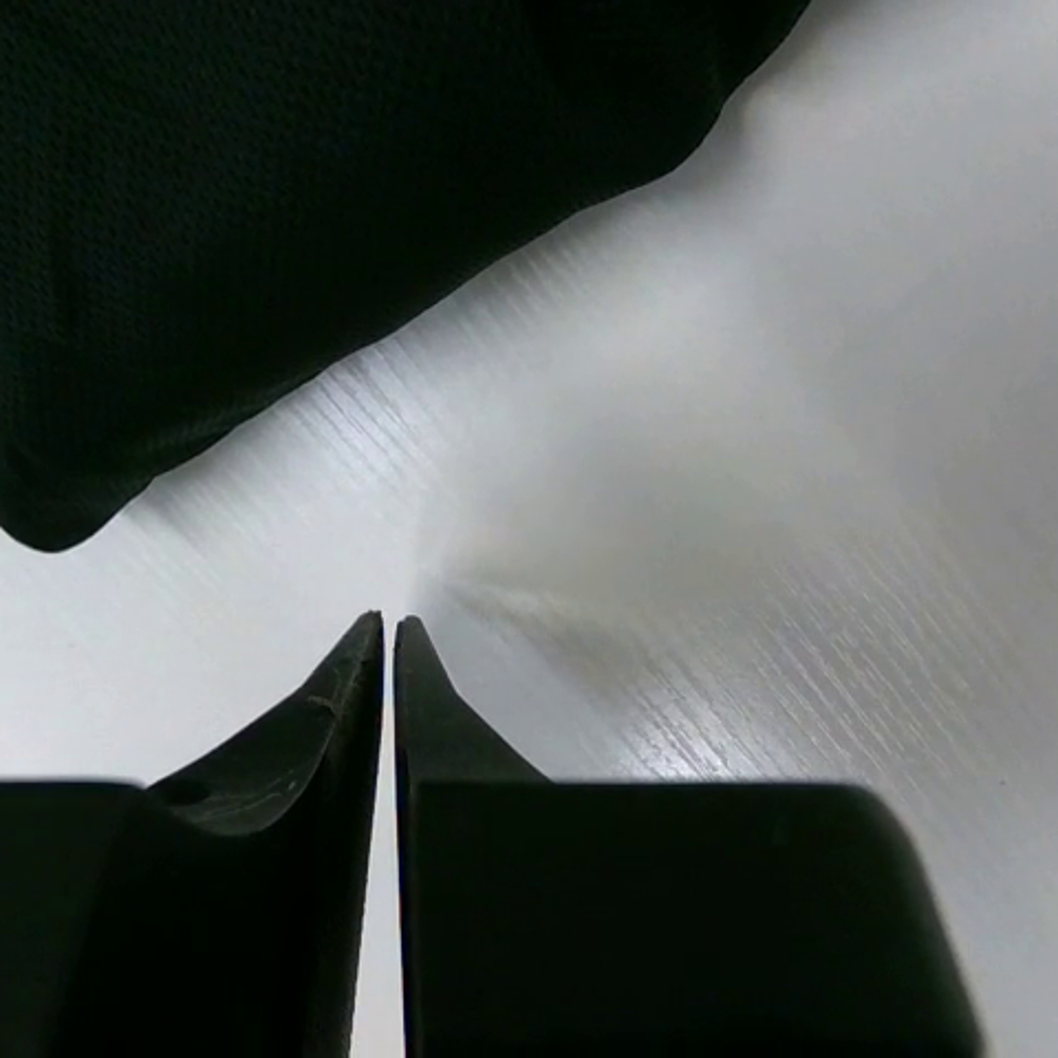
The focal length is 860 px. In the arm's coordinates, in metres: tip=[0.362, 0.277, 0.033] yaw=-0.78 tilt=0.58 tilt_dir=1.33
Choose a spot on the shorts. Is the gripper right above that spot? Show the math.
Shorts: at (208, 199)
Going straight down, the gripper lands at: (422, 588)
Gap right in the picture ~ -0.026 m
Gap up in the picture ~ 0.070 m
Picture right, in the arm's axes = (cos(yaw), sin(yaw)) = (cos(-0.78), sin(-0.78)) = (0.711, -0.703)
Picture up, in the arm's axes = (-sin(yaw), cos(yaw)) = (0.703, 0.711)
Move = gap right * picture right + gap up * picture up = -0.026 * (0.711, -0.703) + 0.070 * (0.703, 0.711) = (0.031, 0.068) m
Target = tip + move = (0.362, 0.277) + (0.031, 0.068) = (0.393, 0.345) m
Length of the move = sqrt(0.031**2 + 0.068**2) = 0.075 m
Lined up (within 0.02 m)? 0.075 >= 0.02, so no
